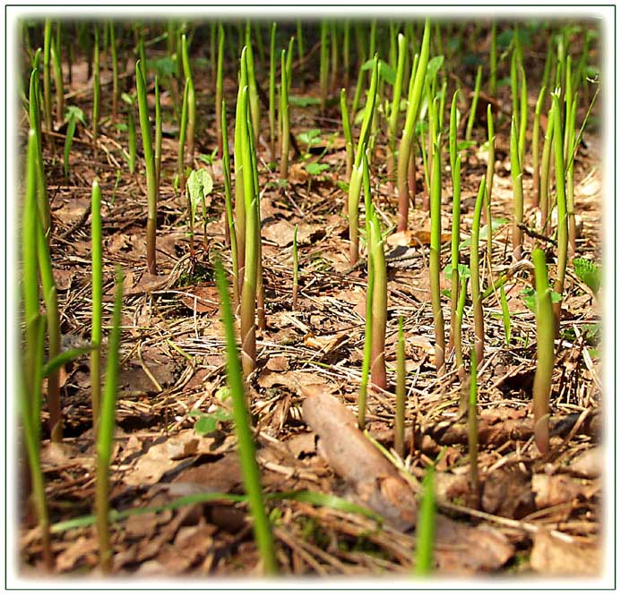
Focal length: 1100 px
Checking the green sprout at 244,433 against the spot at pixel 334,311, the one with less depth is the green sprout at 244,433.
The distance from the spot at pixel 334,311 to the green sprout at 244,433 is 10 inches.
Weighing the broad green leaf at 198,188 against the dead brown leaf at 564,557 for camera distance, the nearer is the dead brown leaf.
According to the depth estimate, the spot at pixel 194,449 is 19 inches from the camera.
